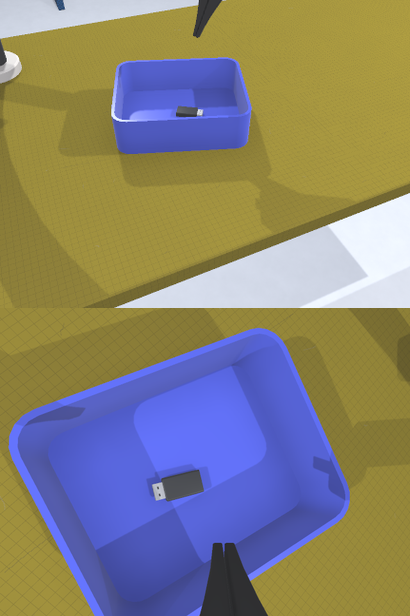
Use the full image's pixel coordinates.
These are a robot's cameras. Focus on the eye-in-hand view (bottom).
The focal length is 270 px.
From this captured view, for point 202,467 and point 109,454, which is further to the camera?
point 202,467

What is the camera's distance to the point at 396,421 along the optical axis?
0.314 metres

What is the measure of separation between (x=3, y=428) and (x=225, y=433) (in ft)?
0.598

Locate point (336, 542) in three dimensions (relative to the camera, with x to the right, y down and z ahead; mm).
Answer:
(138, 85, 282)

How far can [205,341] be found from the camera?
257mm

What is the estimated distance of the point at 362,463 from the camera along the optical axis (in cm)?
29.7

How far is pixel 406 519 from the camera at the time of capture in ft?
1.013

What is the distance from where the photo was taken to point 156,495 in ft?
0.743

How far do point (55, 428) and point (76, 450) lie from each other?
0.085 ft

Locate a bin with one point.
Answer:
[170, 430]

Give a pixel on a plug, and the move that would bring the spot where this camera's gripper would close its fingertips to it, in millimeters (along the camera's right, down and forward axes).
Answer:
(179, 485), offset (-30, -17, 118)

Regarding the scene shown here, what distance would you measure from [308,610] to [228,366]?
254mm

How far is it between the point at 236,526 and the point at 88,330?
21.8 centimetres

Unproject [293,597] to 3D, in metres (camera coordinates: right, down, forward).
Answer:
(0.088, 0.134, 0.265)

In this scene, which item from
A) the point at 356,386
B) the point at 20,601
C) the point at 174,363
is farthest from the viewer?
the point at 356,386

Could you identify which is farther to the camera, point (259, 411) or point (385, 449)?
point (385, 449)

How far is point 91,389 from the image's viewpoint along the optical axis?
0.169 metres

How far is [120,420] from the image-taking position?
0.751 feet

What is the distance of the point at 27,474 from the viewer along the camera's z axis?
6.16 inches
